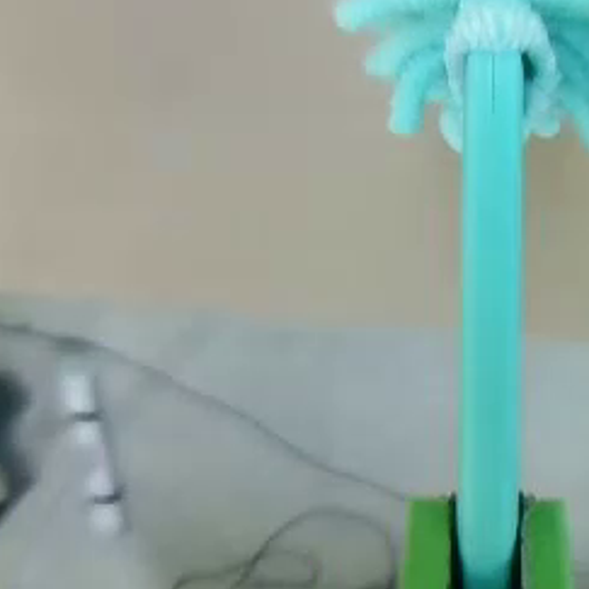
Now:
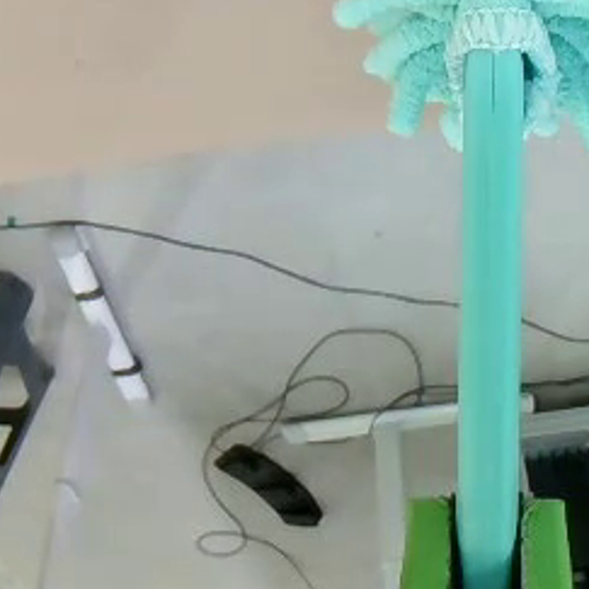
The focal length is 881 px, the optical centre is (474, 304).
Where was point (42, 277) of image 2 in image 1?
[43, 387]
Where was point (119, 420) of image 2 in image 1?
[87, 545]
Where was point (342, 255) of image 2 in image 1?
[339, 438]
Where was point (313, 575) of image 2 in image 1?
out of view
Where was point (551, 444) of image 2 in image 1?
out of view
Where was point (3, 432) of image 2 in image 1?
out of view
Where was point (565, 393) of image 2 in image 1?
out of view
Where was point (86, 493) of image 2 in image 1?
out of view
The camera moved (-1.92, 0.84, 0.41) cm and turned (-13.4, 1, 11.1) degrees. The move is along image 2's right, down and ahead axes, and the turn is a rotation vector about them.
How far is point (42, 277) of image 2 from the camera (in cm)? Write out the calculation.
Same point in image 1: (43, 387)
Lens distortion: too large to triangulate
Depth: about 167.2 cm
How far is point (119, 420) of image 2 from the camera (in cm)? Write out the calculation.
Same point in image 1: (87, 545)
Lens distortion: too large to triangulate
Depth: about 197.8 cm
